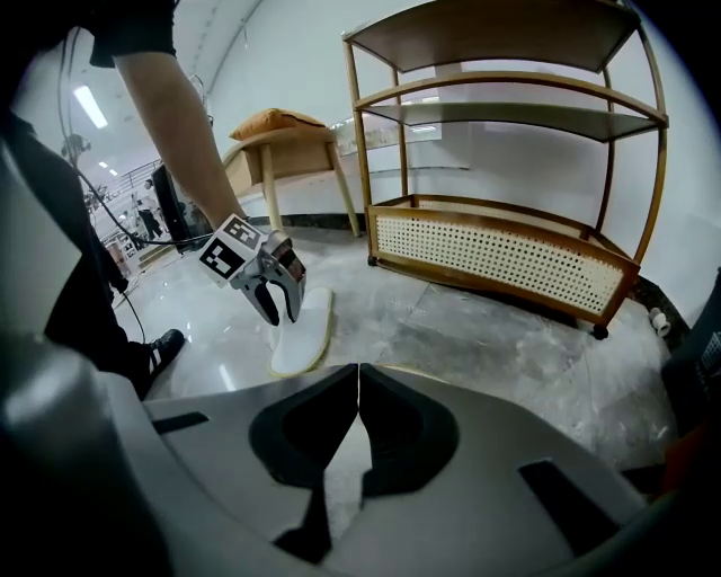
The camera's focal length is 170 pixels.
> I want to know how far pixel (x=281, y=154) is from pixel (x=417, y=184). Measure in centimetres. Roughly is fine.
~50 centimeters
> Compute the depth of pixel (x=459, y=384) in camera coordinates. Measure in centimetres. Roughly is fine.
~22 centimeters
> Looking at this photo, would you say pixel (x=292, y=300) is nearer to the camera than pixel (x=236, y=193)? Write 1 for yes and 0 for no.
1
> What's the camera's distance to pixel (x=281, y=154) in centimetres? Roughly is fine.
~44 centimeters
